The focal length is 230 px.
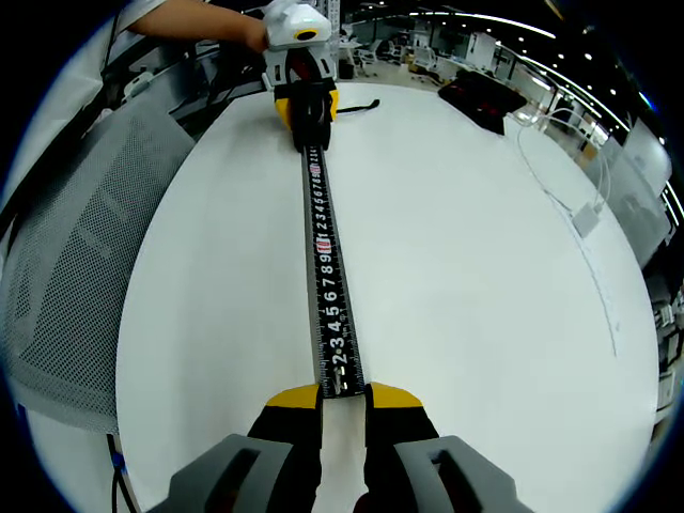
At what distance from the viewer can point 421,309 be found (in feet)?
0.509

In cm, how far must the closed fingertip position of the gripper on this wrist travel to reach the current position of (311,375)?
2.6

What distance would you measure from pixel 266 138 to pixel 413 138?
0.212 meters

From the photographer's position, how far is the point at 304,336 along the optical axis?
0.143m

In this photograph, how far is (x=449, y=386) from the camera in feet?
0.423

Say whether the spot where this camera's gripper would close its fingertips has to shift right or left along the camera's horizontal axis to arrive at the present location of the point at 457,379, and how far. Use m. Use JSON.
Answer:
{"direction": "right", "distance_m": 0.074}

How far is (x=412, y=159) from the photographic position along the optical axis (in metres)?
0.244

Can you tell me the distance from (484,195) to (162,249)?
1.173ft

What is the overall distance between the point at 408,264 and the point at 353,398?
106 millimetres

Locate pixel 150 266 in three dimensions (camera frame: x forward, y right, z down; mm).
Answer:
(158, -189, -5)

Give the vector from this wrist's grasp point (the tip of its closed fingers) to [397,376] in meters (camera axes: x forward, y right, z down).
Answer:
(0.007, 0.029, 0.006)

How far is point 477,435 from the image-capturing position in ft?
0.359

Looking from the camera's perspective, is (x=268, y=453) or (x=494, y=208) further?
(x=494, y=208)

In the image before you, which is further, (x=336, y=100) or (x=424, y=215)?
(x=336, y=100)

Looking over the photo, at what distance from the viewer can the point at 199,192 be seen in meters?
0.211

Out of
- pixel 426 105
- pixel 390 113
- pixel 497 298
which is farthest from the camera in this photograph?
pixel 426 105

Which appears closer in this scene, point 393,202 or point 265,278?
point 265,278

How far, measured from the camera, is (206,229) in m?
0.182

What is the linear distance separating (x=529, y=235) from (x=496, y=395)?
0.616ft

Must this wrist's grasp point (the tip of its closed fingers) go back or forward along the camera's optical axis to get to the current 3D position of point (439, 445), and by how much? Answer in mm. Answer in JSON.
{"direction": "back", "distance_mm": 76}

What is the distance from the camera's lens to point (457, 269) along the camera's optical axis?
172 mm

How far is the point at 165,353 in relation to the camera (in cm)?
12.5

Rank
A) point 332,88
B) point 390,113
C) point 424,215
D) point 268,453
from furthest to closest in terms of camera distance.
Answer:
point 390,113
point 332,88
point 424,215
point 268,453

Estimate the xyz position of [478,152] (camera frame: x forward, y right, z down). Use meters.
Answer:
(0.277, 0.211, -0.189)

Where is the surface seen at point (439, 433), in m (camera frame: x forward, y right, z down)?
(0.113, 0.063, 0.108)

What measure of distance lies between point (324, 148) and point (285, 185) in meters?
0.074

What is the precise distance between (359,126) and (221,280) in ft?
0.920
